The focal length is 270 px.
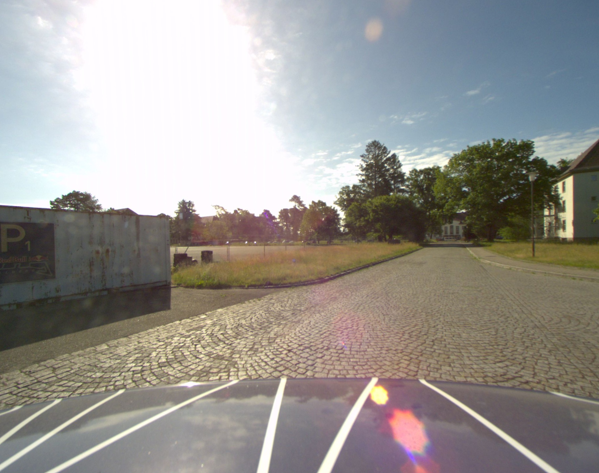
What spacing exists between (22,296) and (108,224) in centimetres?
275

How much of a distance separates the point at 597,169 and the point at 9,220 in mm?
68585

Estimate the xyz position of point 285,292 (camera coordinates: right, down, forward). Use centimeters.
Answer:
(-48, 188, 888)

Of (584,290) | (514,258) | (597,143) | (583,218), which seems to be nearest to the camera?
(584,290)

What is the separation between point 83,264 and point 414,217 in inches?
2277

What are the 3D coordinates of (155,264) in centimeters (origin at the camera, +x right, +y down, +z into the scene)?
(-518, 99, 932)

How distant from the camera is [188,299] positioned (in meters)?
7.97

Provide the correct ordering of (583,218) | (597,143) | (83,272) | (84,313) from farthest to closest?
(597,143) > (583,218) > (83,272) > (84,313)

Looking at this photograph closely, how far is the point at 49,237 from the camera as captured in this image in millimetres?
6786

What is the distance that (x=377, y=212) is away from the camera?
192 feet

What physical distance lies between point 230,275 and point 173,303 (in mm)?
4626

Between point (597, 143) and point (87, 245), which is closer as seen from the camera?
point (87, 245)

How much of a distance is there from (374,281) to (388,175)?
234 feet

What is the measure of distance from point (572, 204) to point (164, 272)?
64.0 meters

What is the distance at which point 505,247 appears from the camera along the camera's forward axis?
91.6ft

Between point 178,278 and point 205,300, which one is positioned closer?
point 205,300

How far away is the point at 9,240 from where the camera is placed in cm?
612

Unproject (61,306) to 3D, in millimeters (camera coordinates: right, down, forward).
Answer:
(-6524, 1906, 6947)

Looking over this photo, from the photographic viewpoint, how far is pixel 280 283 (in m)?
10.1

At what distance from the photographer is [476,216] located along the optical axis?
46303 millimetres

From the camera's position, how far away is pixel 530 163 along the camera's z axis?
1693 inches

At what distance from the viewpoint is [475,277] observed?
36.9ft

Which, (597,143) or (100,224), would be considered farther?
(597,143)
